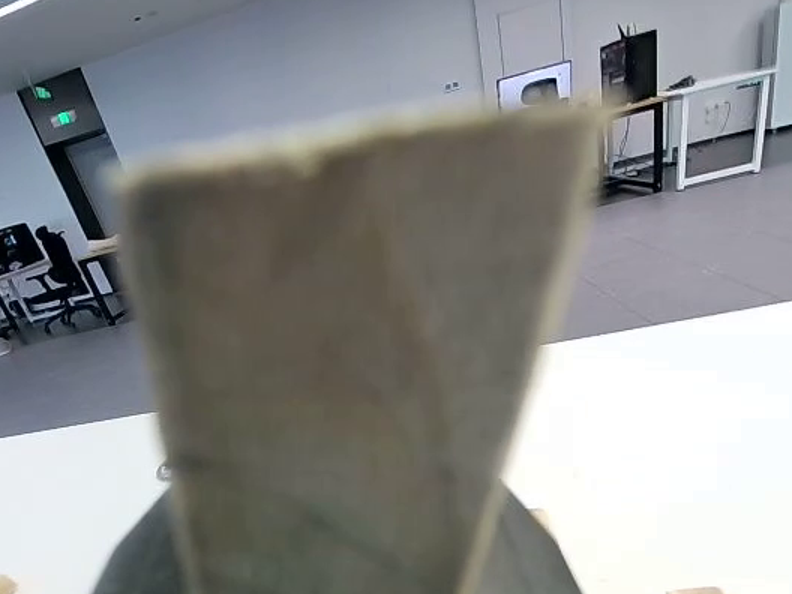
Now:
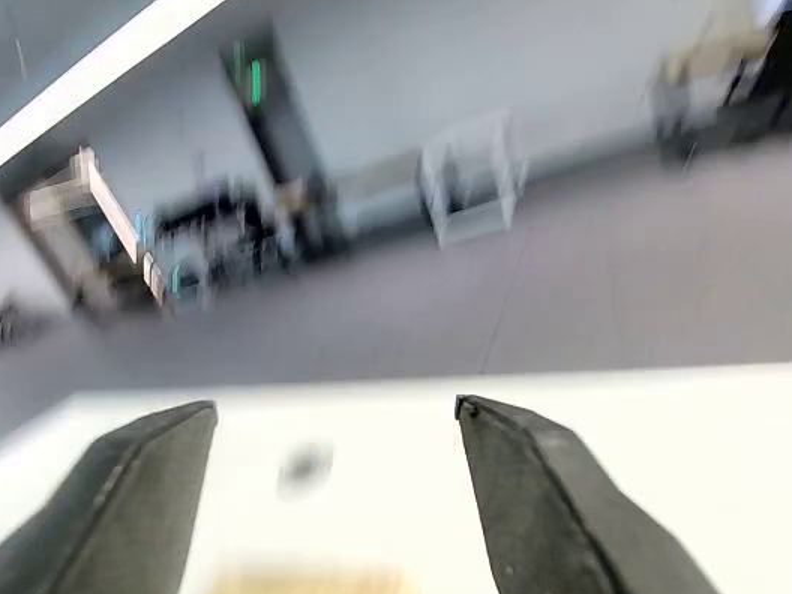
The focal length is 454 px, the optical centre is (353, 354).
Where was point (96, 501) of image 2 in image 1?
on the gripper
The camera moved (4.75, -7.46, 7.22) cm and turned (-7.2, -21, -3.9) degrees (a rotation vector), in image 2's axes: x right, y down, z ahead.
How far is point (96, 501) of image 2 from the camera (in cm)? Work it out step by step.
In image 1: it moves with the camera, so can't triangulate
Estimated depth ≈ 6.1 cm
